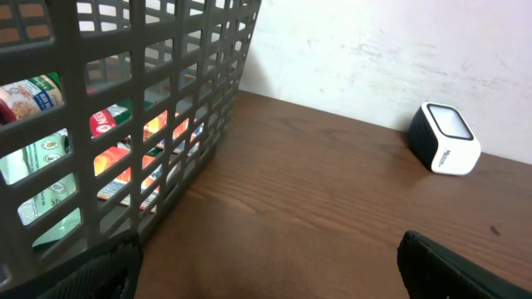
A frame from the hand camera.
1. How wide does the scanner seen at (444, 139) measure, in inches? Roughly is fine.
approximately 5 in
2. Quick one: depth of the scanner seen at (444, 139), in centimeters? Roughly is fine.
approximately 44 cm
